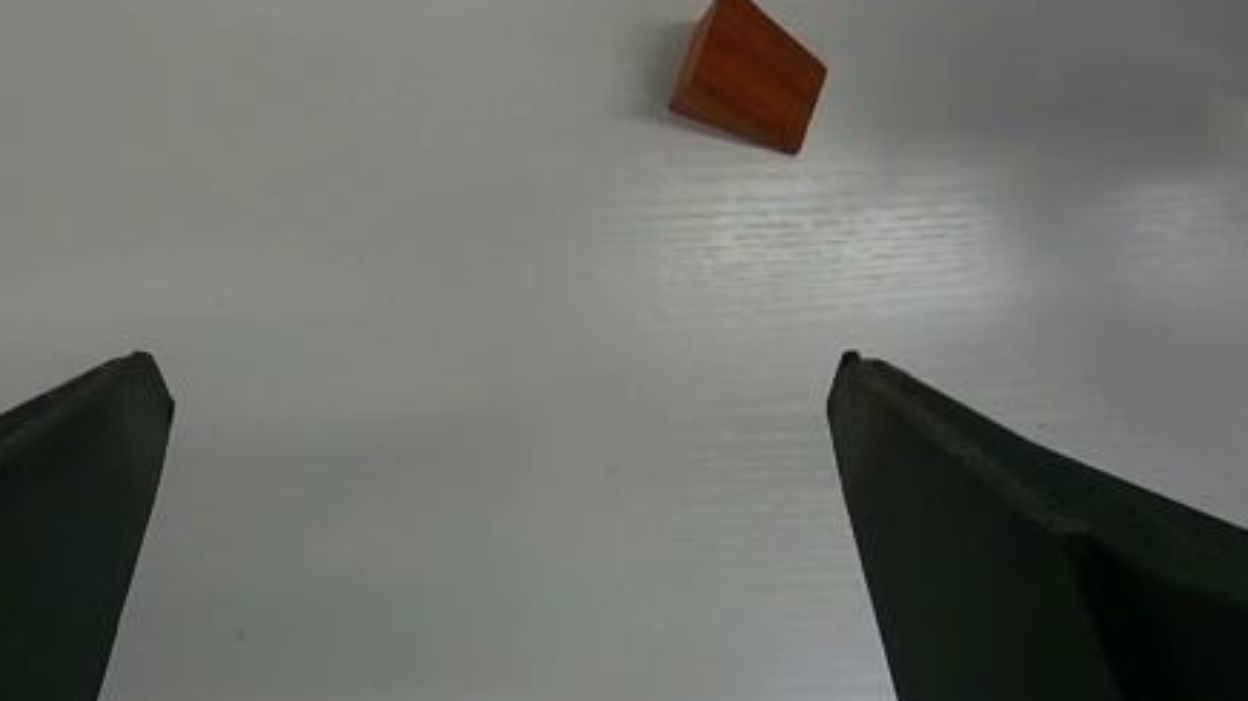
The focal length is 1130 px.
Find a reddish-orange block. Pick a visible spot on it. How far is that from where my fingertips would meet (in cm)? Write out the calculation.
Where the fingertips would meet: at (492, 381), depth ≈ 14.9 cm
Reddish-orange block: at (751, 81), depth ≈ 31.5 cm
Forward = object depth - fingertip depth = 31.5 - 14.9 = 16.6 cm
Right of the fingertips ≈ 6.5 cm
Down from the fingertips ≈ -6.3 cm
Straight-line distance = sqrt(forward^2 + right^2 + down^2) = sqrt(16.6^2 + 6.5^2 + (-6.3)^2) = 18.9 cm
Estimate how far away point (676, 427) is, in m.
0.331
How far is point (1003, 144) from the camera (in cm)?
34.0
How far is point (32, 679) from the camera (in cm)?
10.9
